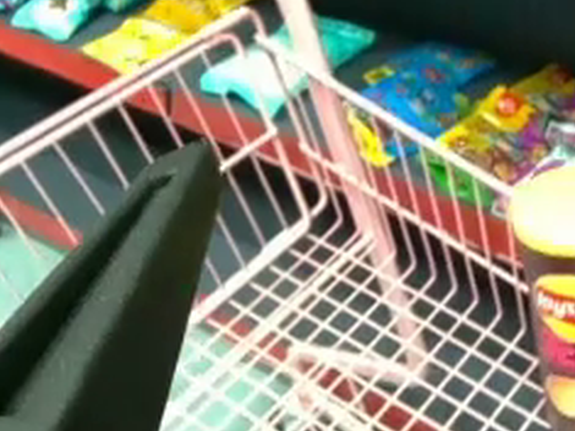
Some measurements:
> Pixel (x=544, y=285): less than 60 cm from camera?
yes
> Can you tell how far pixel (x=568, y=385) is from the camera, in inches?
17.2 in
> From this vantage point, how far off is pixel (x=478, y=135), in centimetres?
87.5 cm
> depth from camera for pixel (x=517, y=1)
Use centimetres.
95.4 cm
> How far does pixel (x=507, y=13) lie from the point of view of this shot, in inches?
38.4 in
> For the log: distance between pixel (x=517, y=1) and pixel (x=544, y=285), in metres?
0.653 m
